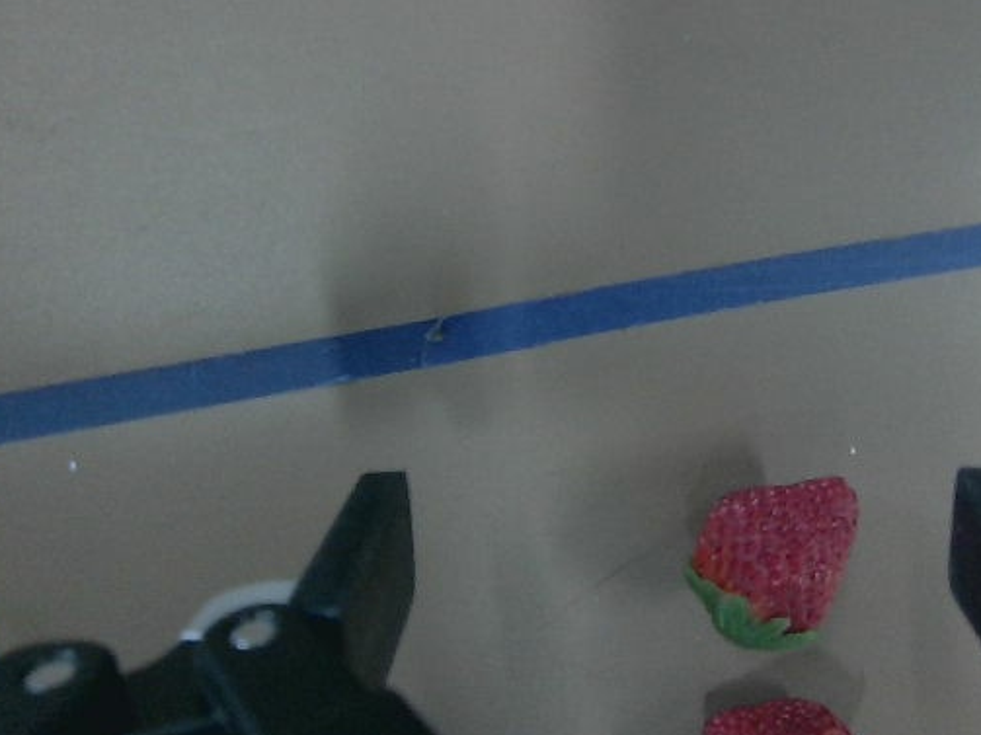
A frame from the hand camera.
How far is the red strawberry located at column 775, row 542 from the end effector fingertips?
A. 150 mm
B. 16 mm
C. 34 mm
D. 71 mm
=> C.
